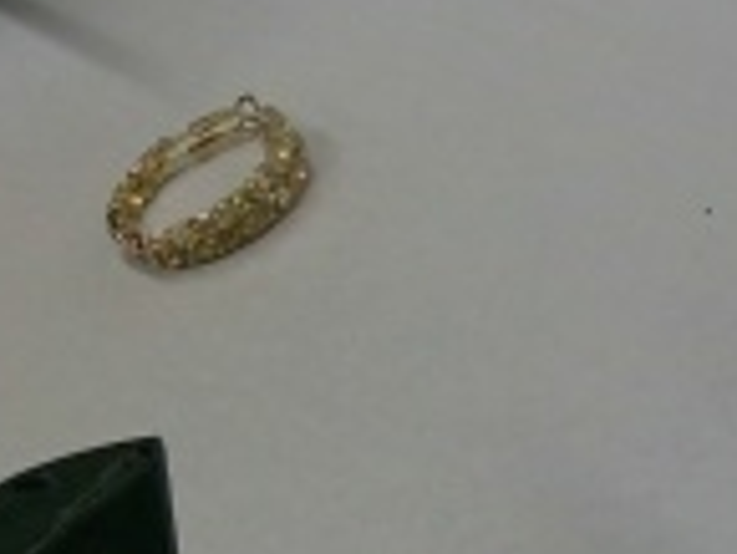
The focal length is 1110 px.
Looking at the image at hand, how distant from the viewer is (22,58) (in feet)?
1.14

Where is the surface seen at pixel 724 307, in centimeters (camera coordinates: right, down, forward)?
(5.8, 0.5, 17.3)

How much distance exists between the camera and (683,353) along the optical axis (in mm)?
169

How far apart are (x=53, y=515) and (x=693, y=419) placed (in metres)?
0.10

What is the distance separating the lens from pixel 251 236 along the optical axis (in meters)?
0.24

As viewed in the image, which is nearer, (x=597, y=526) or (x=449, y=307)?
(x=597, y=526)

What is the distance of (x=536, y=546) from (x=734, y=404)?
3.7cm

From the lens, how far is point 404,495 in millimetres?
171

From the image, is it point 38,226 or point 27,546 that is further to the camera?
point 38,226

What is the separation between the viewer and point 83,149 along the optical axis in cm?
29.3

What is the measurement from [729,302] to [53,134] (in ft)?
0.63

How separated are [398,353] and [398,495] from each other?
31 millimetres

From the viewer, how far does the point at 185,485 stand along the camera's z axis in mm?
191

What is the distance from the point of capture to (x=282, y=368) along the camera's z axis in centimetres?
20.3

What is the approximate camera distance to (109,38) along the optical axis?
337 millimetres

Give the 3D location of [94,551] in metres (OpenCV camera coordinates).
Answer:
(-0.019, 0.019, 0.082)

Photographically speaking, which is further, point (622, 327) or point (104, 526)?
point (622, 327)
